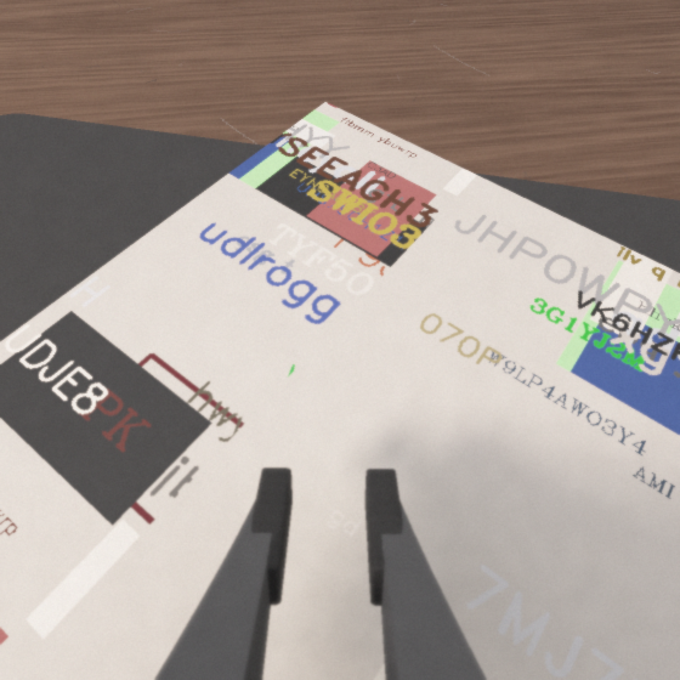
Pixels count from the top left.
Q1. Of the spot at pixel 486,243 and the spot at pixel 487,373, which sits deeper in the scene?
A1. spot at pixel 486,243

Q2. Of the spot at pixel 669,166 and the spot at pixel 71,304, which sits deeper in the scene?
A2. spot at pixel 669,166

Q3. Of the spot at pixel 678,219 and the spot at pixel 494,438, which sits deeper in the scene?
A3. spot at pixel 678,219

Q4. Could you check if the spot at pixel 49,105 is closer to the camera than 40 centimeters? Answer yes or no.
A4. Yes

Q5. The spot at pixel 49,105 from the spot at pixel 486,243, distance, in cm? Digits only.
A5. 19.2

